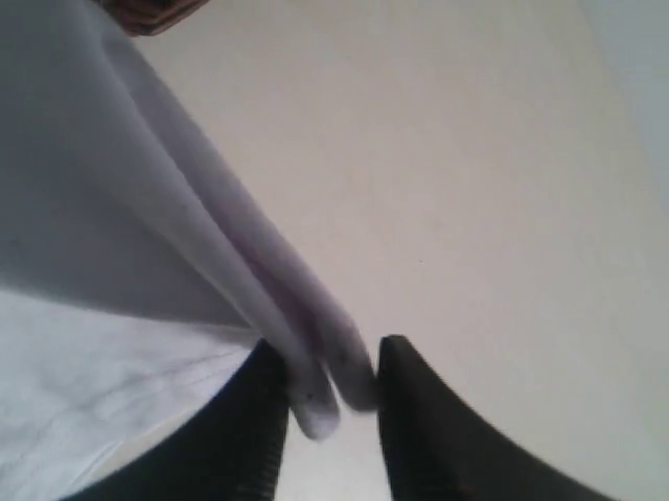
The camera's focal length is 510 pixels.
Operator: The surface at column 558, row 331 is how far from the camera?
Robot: Approx. 35.7 cm.
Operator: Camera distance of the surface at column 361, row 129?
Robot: Approx. 24.1 cm.
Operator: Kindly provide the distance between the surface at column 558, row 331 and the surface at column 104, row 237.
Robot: Approx. 30.8 cm.
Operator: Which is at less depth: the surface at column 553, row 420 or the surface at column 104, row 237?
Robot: The surface at column 104, row 237.
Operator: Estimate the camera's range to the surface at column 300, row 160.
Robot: Approx. 22.4 cm.
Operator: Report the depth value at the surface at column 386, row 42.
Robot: Approx. 24.5 cm.
